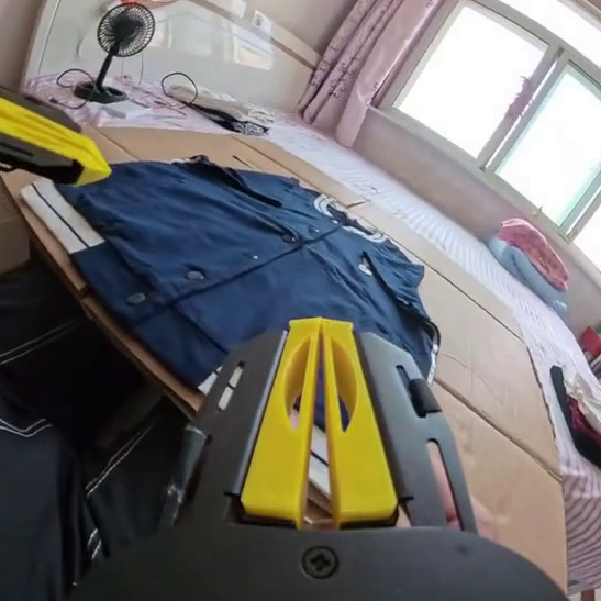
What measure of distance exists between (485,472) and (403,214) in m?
1.710

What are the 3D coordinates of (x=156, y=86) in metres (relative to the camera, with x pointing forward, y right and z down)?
(1.529, -0.885, -1.304)

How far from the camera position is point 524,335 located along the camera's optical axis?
1196 millimetres

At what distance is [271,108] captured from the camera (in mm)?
2783

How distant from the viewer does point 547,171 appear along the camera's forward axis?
2.816 meters

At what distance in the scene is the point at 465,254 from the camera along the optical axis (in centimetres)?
189.0

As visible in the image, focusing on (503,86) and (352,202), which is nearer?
(352,202)

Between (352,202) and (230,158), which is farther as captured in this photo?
(352,202)

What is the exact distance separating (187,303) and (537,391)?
100.0cm

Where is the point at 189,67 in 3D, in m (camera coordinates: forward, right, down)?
(1.785, -0.804, -1.653)

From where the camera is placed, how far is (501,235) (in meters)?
2.587

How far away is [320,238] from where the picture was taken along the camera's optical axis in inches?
30.49

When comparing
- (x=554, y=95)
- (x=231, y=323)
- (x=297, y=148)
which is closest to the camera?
(x=231, y=323)

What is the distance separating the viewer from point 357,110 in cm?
304.2

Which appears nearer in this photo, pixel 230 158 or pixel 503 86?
pixel 230 158

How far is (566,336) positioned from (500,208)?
1704 mm

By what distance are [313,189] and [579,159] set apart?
3.750 metres

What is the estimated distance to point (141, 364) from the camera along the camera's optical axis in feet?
1.116

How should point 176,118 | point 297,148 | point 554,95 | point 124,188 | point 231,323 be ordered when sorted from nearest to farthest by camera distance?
point 231,323 → point 124,188 → point 176,118 → point 297,148 → point 554,95

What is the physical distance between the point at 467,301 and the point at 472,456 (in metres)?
0.726

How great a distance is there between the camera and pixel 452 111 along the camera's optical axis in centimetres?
306.1

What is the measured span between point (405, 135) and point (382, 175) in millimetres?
696

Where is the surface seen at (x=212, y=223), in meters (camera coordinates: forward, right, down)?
(0.600, -0.176, -0.155)
